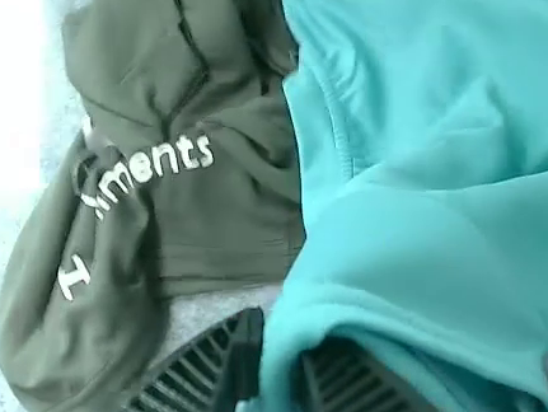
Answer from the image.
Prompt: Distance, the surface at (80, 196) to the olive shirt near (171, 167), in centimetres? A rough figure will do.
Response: 6 cm

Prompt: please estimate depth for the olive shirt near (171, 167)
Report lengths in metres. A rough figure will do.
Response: 0.29 m

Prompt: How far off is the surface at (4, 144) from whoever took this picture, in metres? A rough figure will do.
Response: 0.37 m

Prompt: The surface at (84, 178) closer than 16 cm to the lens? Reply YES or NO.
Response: NO

